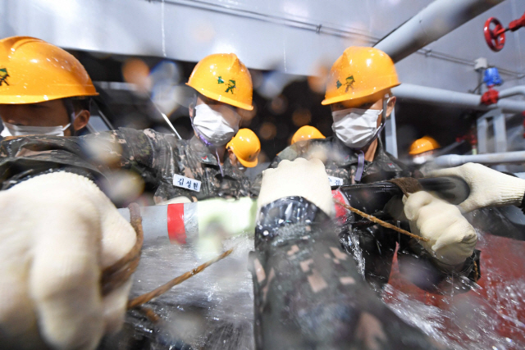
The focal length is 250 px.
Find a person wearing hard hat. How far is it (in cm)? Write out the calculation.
Position in the image: (372, 165)
Endpoints: (333, 66), (429, 288)
Size in pixels = √((429 - 333)² + (288 - 66)²) = 242 px
Real size ≈ 83.7 cm
Distance = focal length · real size / size in pixels = 250 · 83.7 / 242 = 86.5 cm
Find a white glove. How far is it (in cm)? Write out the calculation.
Position in the image: (298, 184)
Endpoints: (262, 179), (330, 188)
Size in pixels = √((330 - 262)² + (188 - 179)²) = 69 px
Real size ≈ 10.1 cm
Distance = focal length · real size / size in pixels = 250 · 10.1 / 69 = 36.6 cm
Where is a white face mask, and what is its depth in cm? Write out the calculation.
Position in the image: (355, 125)
Endpoints: (331, 128), (376, 124)
Size in pixels = √((376 - 331)² + (128 - 124)²) = 45 px
Real size ≈ 16.0 cm
Distance = focal length · real size / size in pixels = 250 · 16.0 / 45 = 88.9 cm
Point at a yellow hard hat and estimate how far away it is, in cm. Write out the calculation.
Position in the image: (359, 75)
Endpoints: (326, 88), (392, 61)
Size in pixels = √((392 - 326)² + (88 - 61)²) = 71 px
Real size ≈ 24.6 cm
Distance = focal length · real size / size in pixels = 250 · 24.6 / 71 = 86.6 cm
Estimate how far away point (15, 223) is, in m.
0.273
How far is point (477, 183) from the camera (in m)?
0.499
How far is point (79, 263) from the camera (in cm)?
27.0
